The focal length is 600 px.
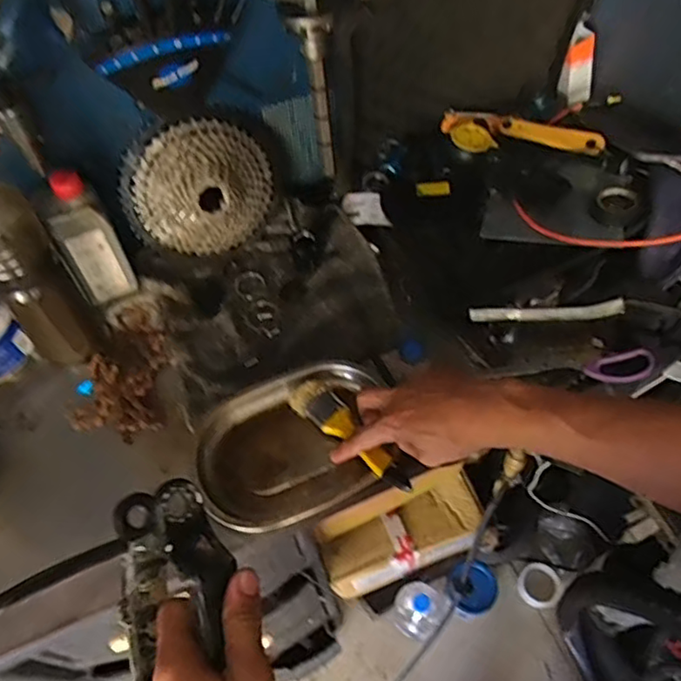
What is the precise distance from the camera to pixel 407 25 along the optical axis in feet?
2.135

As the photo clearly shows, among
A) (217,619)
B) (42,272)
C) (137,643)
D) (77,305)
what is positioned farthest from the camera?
(77,305)

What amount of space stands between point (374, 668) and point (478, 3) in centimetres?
123.9

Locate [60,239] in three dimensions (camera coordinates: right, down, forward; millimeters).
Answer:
(-303, -110, 650)

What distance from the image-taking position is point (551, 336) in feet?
2.219

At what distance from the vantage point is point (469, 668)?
128.2cm

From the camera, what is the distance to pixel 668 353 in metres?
0.661

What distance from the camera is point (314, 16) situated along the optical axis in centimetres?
59.2

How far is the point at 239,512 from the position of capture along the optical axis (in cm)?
60.4

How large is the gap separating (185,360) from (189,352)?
0.040 ft

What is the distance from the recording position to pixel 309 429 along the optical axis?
648 mm

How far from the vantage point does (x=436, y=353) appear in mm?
695

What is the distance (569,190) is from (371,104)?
0.256 meters

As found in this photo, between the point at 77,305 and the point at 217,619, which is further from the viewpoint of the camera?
the point at 77,305

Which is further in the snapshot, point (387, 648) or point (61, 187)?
point (387, 648)

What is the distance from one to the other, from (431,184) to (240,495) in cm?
43.5

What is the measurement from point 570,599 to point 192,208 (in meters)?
0.992

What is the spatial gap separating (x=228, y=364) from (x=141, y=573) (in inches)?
11.92

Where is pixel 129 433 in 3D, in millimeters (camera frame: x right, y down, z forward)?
(-233, 102, 662)

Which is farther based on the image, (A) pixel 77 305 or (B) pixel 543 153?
(B) pixel 543 153

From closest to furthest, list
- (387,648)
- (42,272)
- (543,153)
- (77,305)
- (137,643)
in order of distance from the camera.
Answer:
(137,643) → (42,272) → (77,305) → (543,153) → (387,648)

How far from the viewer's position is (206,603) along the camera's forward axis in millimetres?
368

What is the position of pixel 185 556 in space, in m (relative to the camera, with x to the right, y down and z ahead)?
(-0.098, 0.137, 0.383)
